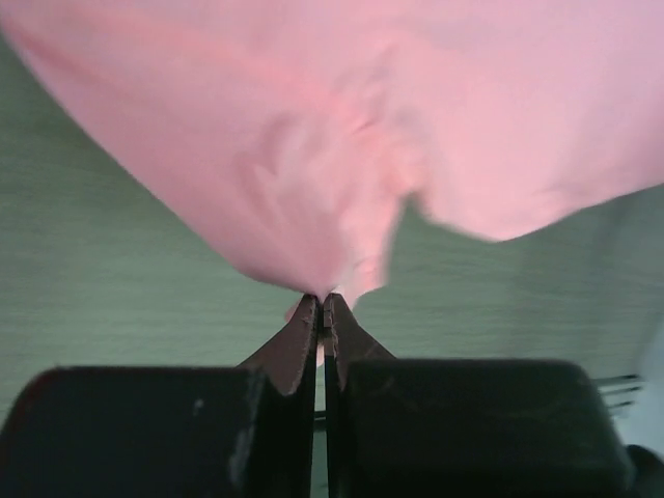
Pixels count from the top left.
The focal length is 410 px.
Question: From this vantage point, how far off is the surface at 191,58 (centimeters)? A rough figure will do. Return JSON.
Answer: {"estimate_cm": 18}

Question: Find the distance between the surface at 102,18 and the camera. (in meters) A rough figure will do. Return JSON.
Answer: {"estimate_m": 0.16}

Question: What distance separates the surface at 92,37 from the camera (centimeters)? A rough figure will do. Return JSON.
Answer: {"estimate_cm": 16}

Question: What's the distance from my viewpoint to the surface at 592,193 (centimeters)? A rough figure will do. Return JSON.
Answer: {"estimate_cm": 38}

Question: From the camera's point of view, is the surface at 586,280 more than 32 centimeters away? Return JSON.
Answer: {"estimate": true}

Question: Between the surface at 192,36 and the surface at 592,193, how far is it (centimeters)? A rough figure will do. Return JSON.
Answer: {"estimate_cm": 37}

